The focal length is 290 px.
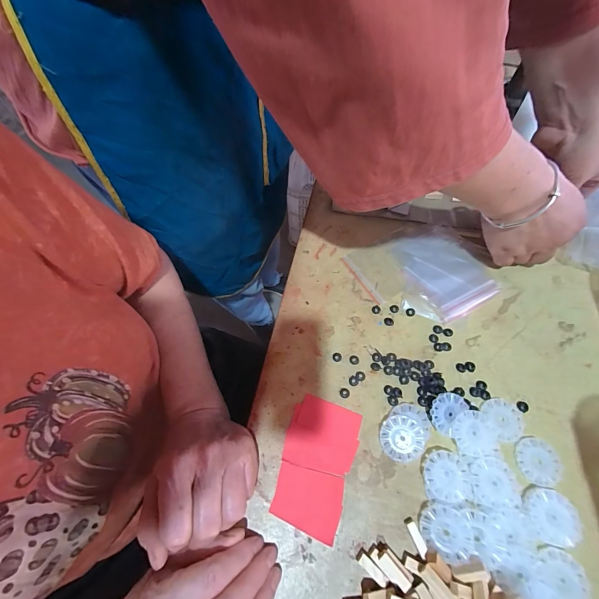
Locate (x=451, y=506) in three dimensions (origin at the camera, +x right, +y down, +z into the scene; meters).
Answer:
(0.128, 0.175, 0.244)

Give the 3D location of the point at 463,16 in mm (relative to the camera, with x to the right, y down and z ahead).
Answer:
(75, -129, 132)

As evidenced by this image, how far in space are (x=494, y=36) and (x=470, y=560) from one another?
1.159ft

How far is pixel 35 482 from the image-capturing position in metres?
0.217

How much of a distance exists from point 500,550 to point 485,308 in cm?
22.8

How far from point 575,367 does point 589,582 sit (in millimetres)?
187

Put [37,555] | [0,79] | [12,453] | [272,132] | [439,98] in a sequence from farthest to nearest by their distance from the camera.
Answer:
[272,132], [0,79], [37,555], [12,453], [439,98]

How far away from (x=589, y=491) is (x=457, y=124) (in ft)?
1.109

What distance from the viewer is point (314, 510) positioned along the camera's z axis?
254 millimetres

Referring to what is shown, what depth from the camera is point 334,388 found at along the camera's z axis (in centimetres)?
30.0

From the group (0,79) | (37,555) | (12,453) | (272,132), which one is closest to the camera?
(12,453)

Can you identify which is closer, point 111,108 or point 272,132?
point 111,108

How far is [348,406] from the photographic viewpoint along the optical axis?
29.2 centimetres

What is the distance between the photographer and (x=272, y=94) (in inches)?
7.10

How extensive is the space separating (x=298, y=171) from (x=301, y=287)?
114.3cm

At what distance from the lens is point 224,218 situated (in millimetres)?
428

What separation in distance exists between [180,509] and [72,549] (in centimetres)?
13.8

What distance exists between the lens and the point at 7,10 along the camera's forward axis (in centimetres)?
20.7

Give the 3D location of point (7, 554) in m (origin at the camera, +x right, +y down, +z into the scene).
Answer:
(-0.207, 0.181, 0.204)

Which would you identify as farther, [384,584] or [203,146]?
[203,146]

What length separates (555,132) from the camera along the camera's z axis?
314 mm

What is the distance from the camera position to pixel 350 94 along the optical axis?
15.7cm

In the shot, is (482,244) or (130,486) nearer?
(130,486)
